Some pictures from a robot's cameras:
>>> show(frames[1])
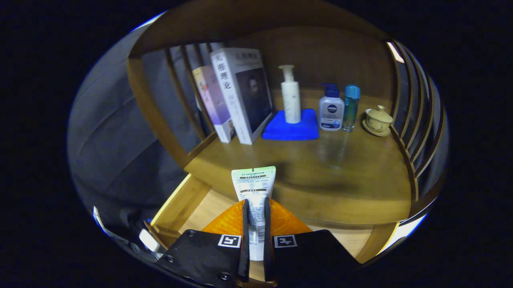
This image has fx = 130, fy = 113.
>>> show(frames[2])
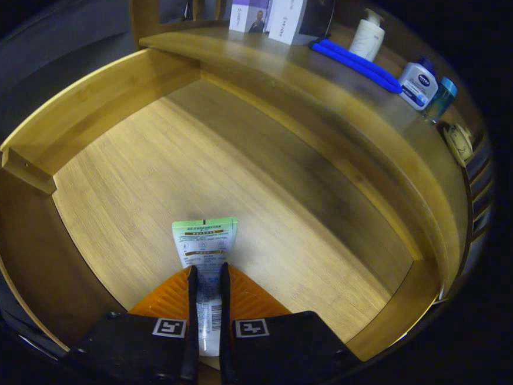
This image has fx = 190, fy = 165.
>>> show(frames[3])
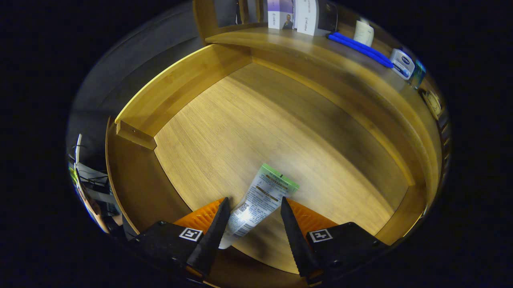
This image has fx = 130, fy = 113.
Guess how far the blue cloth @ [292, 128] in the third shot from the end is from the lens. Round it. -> 12 inches
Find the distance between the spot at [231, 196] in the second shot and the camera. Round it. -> 7 inches
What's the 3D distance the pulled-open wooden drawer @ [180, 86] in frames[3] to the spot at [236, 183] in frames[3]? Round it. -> 8 inches
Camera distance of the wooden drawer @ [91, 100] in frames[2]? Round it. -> 5 inches
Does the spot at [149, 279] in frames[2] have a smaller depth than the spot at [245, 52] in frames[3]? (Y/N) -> Y
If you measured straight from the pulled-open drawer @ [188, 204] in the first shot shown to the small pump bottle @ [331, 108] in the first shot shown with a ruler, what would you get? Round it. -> 18 inches
